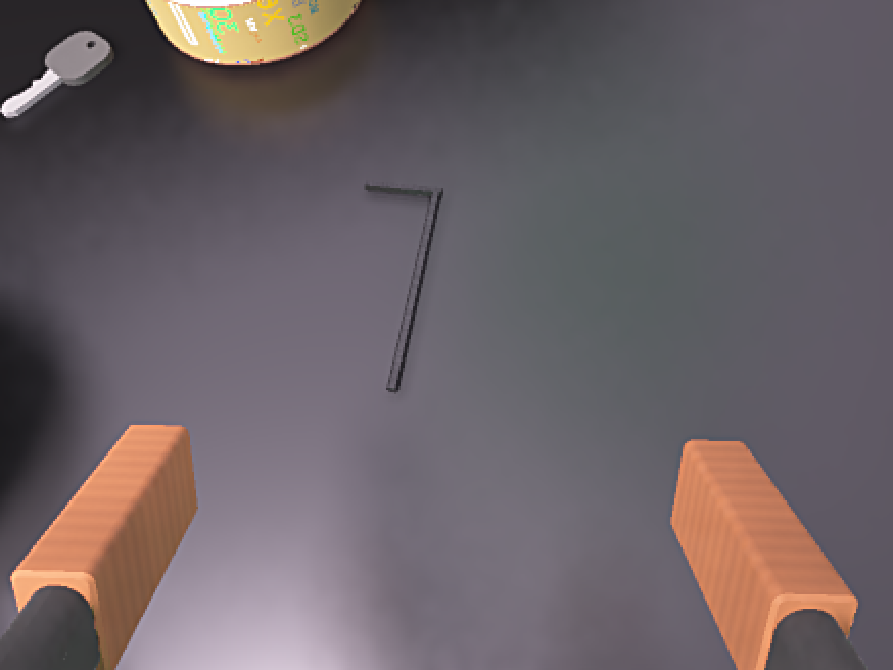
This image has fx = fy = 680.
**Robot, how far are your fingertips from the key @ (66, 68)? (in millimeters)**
Approximately 238 millimeters

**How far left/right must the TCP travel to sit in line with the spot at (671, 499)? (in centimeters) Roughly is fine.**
6 centimeters to the right

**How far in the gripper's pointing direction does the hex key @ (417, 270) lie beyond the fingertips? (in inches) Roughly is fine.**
Approximately 4 inches

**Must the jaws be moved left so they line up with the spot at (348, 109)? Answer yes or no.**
Yes

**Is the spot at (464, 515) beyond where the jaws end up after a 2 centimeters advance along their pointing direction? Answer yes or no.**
Yes

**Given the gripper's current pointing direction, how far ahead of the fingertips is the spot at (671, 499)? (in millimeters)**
Approximately 52 millimeters

